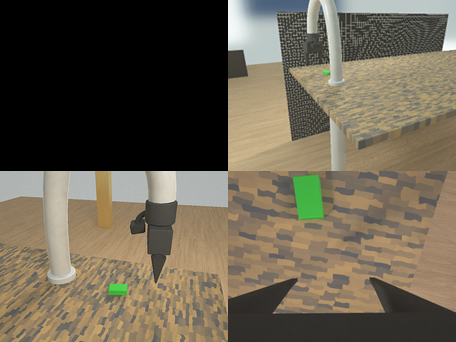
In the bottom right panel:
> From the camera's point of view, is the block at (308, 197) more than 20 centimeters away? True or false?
False.
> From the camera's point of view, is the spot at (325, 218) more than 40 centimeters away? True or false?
False.
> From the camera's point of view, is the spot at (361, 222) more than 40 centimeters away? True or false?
False.
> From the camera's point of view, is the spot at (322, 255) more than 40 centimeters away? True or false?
False.
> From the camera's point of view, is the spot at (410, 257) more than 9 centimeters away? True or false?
True.
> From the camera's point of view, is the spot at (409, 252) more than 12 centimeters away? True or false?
True.
